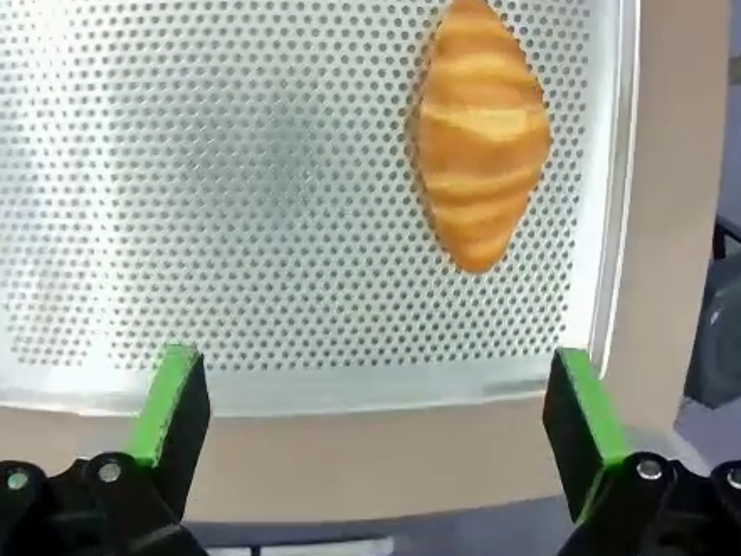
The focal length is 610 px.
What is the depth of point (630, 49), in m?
0.336
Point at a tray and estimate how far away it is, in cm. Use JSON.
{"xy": [175, 111], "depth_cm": 31.4}
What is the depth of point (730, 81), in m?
1.327
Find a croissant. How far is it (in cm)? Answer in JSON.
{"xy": [478, 133], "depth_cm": 28.9}
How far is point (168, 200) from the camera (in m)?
0.321
